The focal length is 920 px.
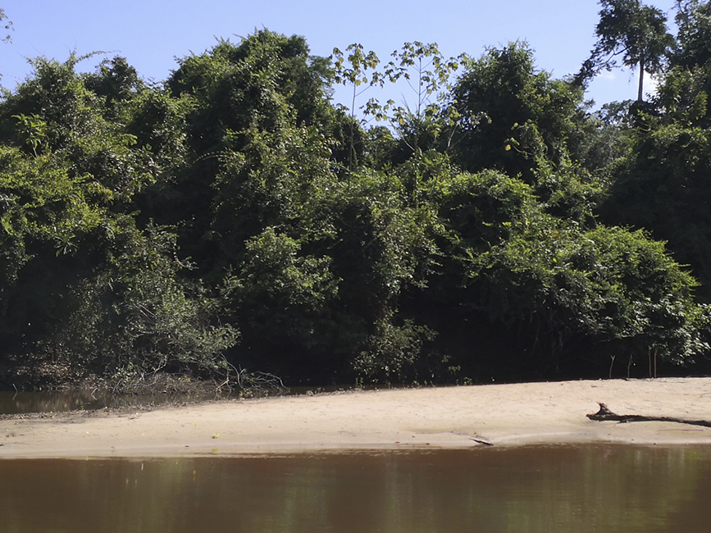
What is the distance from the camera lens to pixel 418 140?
2528 centimetres

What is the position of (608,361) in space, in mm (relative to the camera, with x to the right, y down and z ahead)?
(5447, 2042, 19401)

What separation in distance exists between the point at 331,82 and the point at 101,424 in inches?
555

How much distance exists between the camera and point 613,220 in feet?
75.1

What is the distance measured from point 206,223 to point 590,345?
8.72 m

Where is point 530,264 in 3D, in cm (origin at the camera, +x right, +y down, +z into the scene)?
(360, -4, 1868)

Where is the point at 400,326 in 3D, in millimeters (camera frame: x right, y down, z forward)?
(984, 1287, 19786)

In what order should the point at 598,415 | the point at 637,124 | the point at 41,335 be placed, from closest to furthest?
1. the point at 598,415
2. the point at 41,335
3. the point at 637,124

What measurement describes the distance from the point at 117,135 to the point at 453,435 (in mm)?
11319

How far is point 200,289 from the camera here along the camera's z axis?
18546mm

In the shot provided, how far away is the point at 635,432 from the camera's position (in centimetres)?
1183

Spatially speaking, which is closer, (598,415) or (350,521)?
(350,521)

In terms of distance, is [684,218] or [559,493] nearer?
[559,493]

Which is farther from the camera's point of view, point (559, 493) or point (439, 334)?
point (439, 334)

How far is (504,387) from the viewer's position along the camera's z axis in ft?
50.8

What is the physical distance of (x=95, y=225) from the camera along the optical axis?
1749 centimetres

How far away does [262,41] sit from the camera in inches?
935

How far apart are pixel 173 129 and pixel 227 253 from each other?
130 inches

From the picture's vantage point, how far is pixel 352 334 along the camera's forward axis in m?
18.3

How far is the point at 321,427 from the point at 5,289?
8.23 m

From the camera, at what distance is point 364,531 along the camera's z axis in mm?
7406

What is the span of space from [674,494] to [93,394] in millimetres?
11068

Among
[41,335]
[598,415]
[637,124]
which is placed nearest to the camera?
[598,415]
